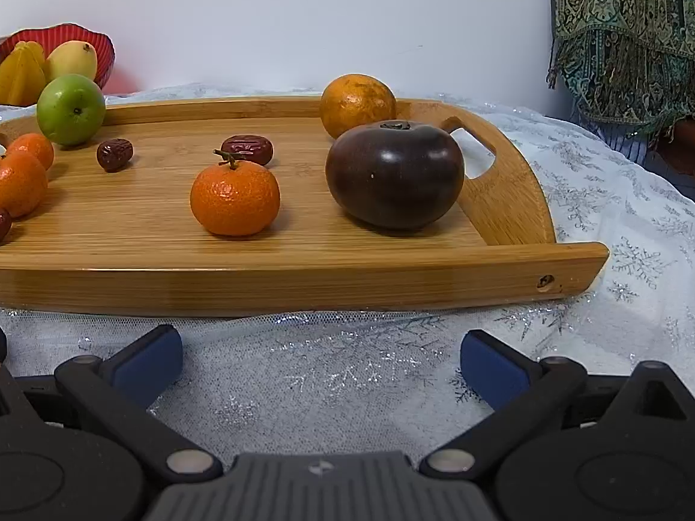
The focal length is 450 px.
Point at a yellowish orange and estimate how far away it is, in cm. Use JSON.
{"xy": [358, 105], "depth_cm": 28.1}
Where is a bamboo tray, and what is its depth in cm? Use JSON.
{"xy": [220, 279], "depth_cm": 15.2}
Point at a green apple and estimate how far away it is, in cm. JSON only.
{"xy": [71, 109], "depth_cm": 29.2}
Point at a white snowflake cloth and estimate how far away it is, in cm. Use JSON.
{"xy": [688, 264], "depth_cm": 20.7}
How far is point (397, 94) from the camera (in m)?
0.705
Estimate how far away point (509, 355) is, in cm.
10.4
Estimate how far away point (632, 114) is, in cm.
55.9
